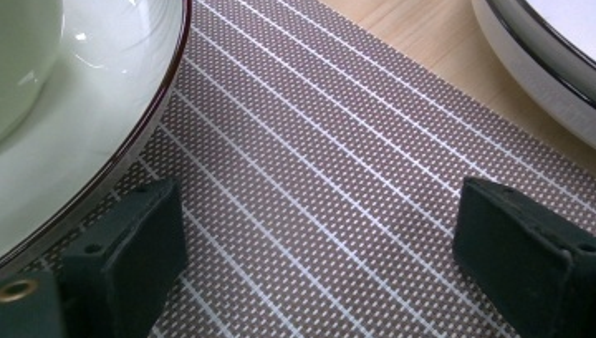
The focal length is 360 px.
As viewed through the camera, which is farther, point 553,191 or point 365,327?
point 553,191

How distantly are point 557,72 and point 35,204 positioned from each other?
14.9 cm

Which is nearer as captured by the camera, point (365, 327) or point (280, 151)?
point (365, 327)

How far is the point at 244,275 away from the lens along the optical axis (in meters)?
0.098

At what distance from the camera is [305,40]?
147mm

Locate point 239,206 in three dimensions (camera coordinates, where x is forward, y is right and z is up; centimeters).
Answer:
(10.9, -1.8, -1.1)

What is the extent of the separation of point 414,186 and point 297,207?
0.038 meters

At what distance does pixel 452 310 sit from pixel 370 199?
0.123 feet

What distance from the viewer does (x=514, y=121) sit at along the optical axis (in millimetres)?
130

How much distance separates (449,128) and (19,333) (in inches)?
5.00

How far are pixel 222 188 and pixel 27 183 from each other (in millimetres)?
57

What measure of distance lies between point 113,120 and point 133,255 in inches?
2.60

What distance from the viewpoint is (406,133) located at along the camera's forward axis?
126mm

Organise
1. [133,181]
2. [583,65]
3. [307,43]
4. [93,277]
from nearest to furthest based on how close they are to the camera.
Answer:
[93,277]
[583,65]
[133,181]
[307,43]

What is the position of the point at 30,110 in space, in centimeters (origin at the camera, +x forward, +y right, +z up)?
(11.0, -8.4, 1.9)

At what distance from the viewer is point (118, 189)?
0.110 m

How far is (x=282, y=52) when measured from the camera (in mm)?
143

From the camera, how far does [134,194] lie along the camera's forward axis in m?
0.080

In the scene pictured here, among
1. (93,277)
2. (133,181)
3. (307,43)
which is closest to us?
(93,277)

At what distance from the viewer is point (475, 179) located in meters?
0.089

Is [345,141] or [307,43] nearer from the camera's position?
[345,141]

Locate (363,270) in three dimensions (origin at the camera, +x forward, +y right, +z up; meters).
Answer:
(0.101, 0.018, -0.029)

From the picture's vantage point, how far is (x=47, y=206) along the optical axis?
98 millimetres
